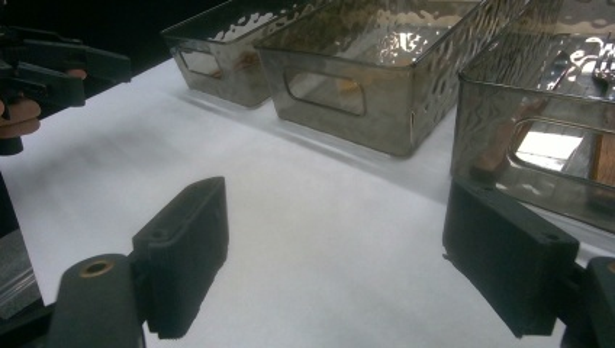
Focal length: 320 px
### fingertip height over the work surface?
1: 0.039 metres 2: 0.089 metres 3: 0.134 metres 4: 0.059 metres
2

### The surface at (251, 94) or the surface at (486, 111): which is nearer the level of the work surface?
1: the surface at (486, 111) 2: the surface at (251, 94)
2

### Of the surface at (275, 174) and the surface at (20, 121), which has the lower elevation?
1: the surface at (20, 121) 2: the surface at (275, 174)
2

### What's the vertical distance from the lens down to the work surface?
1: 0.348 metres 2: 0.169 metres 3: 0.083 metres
2

